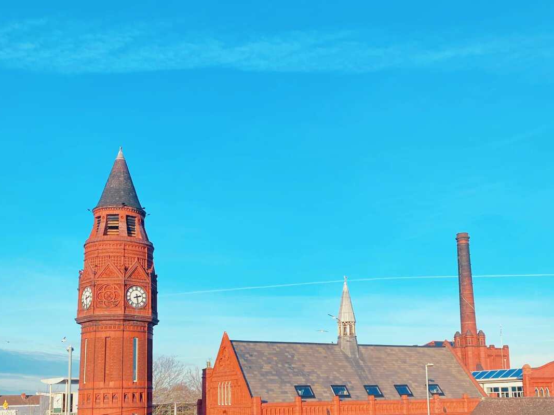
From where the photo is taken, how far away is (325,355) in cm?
7055

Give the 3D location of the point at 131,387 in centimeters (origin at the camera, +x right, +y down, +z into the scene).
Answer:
(-1429, 1763, 6657)

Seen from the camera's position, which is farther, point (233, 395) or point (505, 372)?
point (505, 372)

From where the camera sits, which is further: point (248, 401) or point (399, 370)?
point (399, 370)

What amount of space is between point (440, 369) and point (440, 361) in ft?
6.68

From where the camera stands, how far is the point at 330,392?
65.3 m

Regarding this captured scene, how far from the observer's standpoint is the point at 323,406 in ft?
207

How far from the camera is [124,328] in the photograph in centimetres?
6721

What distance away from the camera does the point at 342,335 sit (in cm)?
7370

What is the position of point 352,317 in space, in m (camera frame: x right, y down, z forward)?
(8.42, 12.26, 75.05)

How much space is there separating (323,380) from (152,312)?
18568 millimetres

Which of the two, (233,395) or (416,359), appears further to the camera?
(416,359)

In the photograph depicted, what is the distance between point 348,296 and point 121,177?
28.4 m

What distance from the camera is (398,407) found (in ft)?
220

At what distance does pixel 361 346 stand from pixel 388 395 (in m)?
7.32

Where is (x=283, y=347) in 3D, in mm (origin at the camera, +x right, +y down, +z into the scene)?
(638, 14348, 69124)

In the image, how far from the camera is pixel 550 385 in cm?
7411

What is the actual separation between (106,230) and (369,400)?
104ft

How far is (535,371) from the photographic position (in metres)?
73.9

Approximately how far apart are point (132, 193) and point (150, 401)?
21.6m

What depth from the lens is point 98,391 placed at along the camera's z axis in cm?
6543
